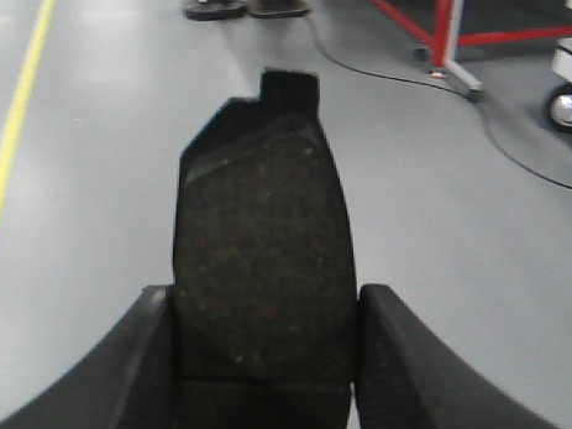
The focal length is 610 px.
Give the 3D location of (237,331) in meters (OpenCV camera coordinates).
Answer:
(-0.009, 0.022, 0.115)

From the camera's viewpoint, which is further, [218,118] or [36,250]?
[36,250]

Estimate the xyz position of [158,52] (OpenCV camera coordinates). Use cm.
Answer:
(-65.9, -83.8, 309.4)

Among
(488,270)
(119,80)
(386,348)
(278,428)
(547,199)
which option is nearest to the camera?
(386,348)

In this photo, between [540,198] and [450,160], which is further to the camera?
[450,160]

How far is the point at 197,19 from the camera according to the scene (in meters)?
3.537

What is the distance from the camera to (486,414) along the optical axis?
0.077 m

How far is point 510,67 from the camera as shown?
2949 millimetres

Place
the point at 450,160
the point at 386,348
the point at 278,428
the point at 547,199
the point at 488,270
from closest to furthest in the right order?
1. the point at 386,348
2. the point at 278,428
3. the point at 488,270
4. the point at 547,199
5. the point at 450,160

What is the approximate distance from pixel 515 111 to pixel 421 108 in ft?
1.254

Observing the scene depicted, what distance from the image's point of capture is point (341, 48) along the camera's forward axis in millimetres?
3174

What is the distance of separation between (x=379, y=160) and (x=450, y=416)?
2198mm

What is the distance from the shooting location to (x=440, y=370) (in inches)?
3.56

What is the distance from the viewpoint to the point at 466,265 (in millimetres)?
1765

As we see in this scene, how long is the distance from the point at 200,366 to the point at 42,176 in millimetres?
2173

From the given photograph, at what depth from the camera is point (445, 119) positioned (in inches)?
98.70

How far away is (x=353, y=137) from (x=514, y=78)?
97.5cm

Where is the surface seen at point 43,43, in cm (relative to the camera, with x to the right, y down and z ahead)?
(-129.7, -91.4, 319.0)

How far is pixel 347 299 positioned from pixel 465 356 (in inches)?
57.91

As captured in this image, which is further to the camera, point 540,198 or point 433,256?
point 540,198

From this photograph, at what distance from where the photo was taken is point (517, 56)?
3.065 meters

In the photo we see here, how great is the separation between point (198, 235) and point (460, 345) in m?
1.506

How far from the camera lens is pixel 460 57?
10.039ft
